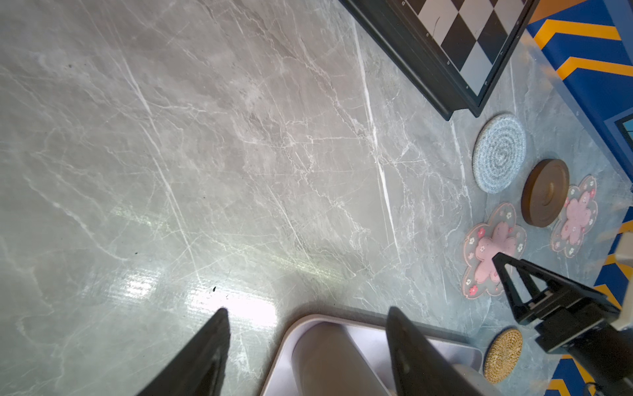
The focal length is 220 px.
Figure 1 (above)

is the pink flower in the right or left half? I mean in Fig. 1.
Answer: Right
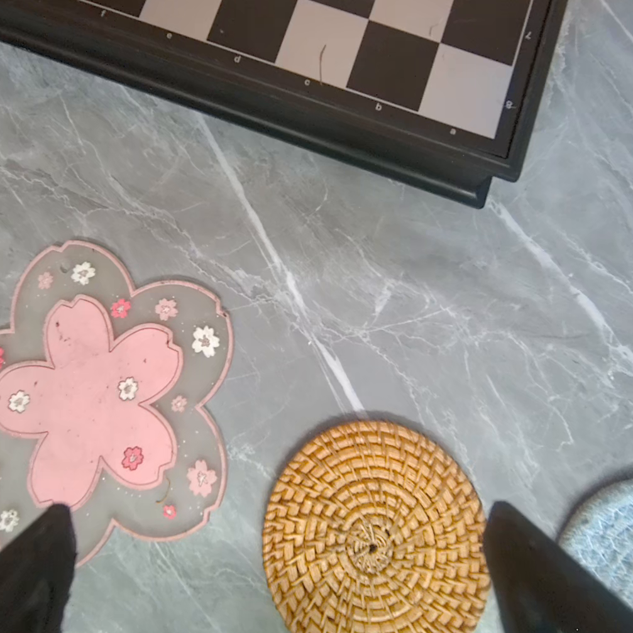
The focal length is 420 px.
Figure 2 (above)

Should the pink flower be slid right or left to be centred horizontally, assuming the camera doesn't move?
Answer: Right
